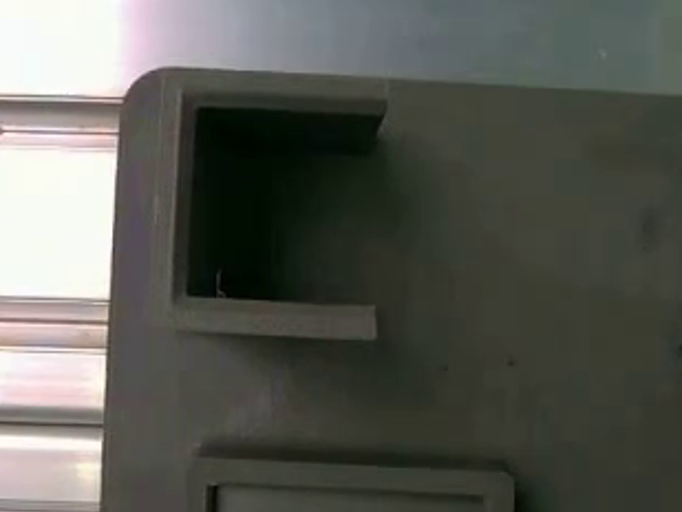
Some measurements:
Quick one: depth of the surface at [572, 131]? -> 16.9 cm
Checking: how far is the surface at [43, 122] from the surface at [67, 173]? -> 1.2 cm
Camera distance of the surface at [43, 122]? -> 17.2 cm
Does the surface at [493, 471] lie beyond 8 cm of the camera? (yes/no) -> yes
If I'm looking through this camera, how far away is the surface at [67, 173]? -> 17.1 cm
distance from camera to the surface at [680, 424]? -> 16.7 cm
